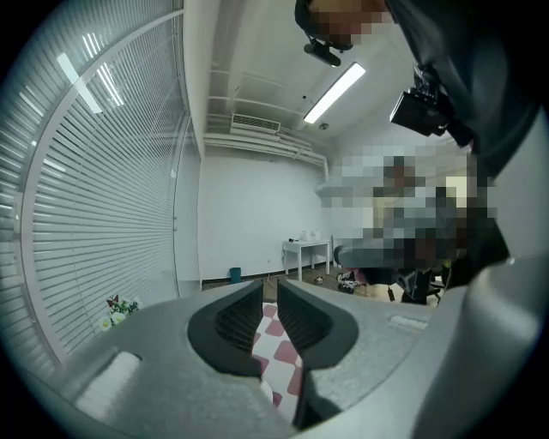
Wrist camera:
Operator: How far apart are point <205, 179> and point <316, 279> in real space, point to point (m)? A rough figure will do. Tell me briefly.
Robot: About 2.9m.
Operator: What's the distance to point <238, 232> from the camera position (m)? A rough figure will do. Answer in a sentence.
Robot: I'd say 2.5m.
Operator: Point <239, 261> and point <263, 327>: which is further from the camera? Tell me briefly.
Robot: Probably point <239, 261>.
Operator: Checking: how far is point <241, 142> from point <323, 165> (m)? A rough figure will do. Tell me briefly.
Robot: About 2.1m.
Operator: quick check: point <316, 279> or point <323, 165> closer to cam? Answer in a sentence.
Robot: Point <316, 279> is closest.
